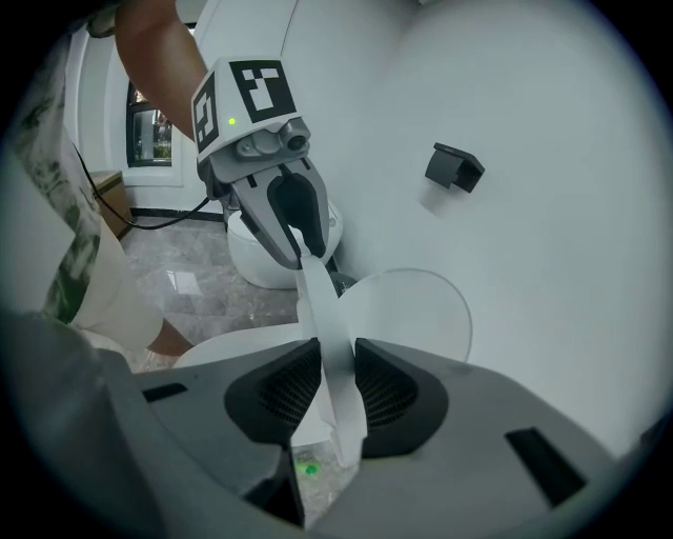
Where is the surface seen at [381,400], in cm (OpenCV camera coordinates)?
(2.4, 7.6, 7.1)

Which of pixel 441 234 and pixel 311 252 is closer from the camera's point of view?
pixel 311 252

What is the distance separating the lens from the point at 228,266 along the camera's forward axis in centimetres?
107.8

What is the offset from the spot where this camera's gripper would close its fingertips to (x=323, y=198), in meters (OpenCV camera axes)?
(-0.011, -0.131, 0.075)

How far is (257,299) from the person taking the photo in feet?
3.239

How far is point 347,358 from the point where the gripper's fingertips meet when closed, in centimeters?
2.2

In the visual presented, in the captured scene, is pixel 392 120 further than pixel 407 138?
Yes

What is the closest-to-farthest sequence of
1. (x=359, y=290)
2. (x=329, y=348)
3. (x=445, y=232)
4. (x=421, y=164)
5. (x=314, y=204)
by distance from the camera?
(x=329, y=348) < (x=314, y=204) < (x=359, y=290) < (x=445, y=232) < (x=421, y=164)

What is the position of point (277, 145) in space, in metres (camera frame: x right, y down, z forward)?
(-0.055, -0.106, 0.119)

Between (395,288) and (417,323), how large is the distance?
3.57 inches

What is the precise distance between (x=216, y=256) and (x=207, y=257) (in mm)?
69

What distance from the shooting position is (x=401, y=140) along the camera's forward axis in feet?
2.382

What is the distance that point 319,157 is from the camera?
49.09 inches

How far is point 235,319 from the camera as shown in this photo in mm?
836

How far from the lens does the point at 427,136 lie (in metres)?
0.577

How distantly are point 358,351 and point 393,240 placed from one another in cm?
77.2

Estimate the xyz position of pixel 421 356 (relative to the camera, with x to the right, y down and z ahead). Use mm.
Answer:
(43, 48, 71)

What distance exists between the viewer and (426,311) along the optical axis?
0.284m

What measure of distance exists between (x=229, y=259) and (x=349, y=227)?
989 millimetres

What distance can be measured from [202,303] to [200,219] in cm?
101.6

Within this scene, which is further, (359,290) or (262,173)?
(359,290)

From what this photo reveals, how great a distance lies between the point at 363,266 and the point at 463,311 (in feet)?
2.660

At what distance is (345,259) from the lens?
4.110ft

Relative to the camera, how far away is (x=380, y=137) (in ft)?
2.883

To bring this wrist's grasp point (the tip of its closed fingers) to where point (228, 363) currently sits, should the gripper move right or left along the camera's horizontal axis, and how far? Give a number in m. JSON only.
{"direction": "left", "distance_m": 0.044}

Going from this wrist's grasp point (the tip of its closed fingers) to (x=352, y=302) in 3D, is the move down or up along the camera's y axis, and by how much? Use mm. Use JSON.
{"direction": "down", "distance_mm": 57}

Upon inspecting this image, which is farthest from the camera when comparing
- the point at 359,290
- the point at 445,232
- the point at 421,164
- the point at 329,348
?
the point at 421,164
